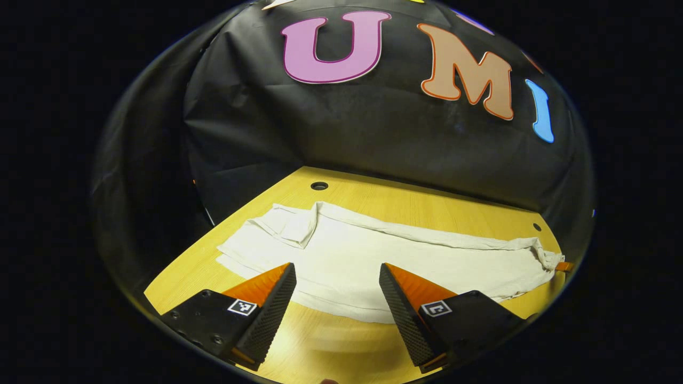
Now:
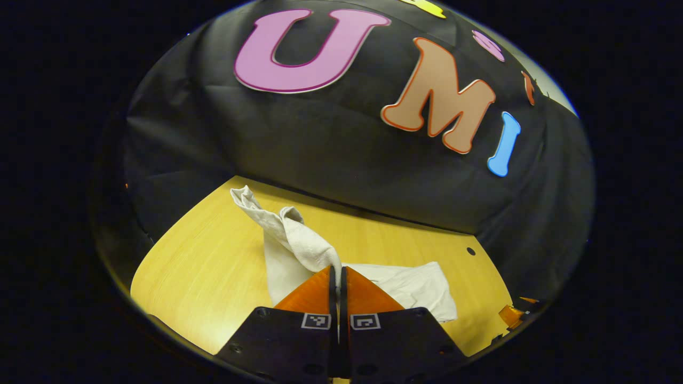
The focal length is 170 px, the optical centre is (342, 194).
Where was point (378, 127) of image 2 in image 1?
[423, 101]
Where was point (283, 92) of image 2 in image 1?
[335, 82]
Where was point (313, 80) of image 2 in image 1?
[356, 69]
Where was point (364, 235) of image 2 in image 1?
[431, 211]
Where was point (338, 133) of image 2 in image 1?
[391, 110]
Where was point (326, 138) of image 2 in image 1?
[382, 116]
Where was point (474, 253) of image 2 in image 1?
[539, 228]
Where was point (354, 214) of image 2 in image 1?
[420, 193]
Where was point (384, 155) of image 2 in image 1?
[437, 126]
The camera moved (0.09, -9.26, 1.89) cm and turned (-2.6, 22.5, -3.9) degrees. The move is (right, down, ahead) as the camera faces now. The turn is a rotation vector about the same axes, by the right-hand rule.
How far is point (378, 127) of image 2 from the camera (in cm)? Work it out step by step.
In image 1: (423, 101)
Lens distortion: too large to triangulate
Depth ≈ 33.2 cm
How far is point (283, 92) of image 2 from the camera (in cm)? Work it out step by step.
In image 1: (335, 82)
Lens distortion: too large to triangulate
Depth ≈ 27.9 cm
